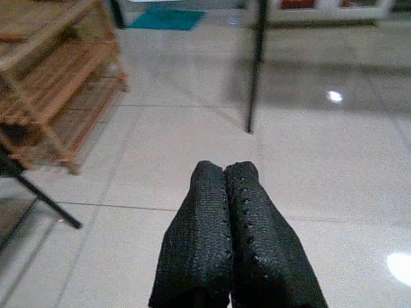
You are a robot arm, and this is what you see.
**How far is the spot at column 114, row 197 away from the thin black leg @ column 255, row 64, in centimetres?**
63.2 centimetres

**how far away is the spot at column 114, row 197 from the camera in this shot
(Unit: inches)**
34.6 inches

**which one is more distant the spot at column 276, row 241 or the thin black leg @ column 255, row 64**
The thin black leg @ column 255, row 64

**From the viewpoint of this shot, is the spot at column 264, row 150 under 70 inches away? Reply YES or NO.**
YES

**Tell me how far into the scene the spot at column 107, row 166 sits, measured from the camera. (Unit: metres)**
0.961 metres

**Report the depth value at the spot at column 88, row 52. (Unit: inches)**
42.2 inches

